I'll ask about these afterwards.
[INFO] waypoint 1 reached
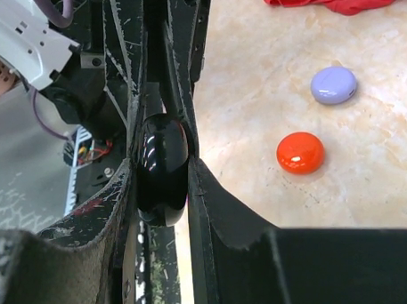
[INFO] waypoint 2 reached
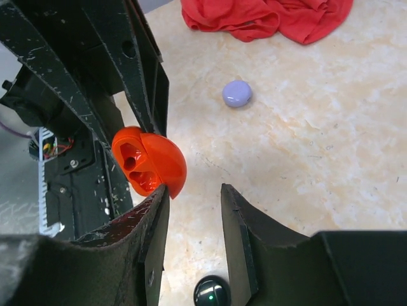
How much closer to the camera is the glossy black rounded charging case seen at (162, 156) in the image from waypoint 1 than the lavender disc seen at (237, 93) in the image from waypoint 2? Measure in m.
0.285 meters

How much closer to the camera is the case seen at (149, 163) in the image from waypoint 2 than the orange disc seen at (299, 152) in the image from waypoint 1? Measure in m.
0.217 meters

